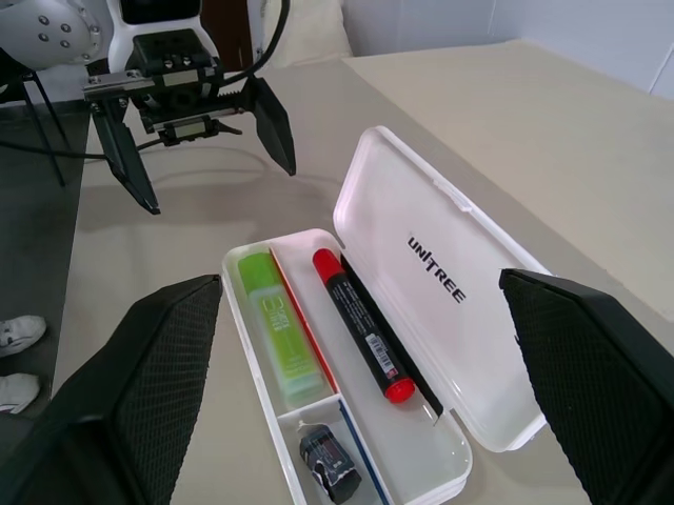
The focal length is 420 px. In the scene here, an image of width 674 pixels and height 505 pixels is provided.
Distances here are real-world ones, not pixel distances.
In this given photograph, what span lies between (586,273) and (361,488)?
0.916ft

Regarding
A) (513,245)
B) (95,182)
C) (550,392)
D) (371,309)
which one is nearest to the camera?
(550,392)

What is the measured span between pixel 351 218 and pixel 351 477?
6.53 inches

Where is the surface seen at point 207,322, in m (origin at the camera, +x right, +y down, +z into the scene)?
(-0.028, 0.016, 0.094)

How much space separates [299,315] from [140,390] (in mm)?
204

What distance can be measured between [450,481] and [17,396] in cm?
106.1

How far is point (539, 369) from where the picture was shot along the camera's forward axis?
84 mm

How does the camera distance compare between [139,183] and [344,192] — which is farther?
[344,192]

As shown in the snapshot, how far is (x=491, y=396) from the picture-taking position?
0.656 ft

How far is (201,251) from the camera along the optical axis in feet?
1.12

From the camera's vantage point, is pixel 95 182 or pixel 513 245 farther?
pixel 95 182

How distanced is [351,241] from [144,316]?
0.23m

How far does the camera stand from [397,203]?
0.26 metres

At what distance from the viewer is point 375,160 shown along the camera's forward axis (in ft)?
0.89

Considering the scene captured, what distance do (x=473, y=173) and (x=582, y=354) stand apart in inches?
16.90

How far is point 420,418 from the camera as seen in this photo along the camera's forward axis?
23.7 centimetres

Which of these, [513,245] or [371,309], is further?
[371,309]

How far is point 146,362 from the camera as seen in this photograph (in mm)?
63

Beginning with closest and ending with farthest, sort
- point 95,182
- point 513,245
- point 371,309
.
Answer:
point 513,245
point 371,309
point 95,182

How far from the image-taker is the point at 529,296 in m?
0.09

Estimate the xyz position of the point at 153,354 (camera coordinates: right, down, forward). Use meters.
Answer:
(-0.028, 0.016, 0.066)

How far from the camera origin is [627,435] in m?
0.06

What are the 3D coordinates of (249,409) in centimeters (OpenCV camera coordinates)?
(-5.1, 9.8, 25.8)
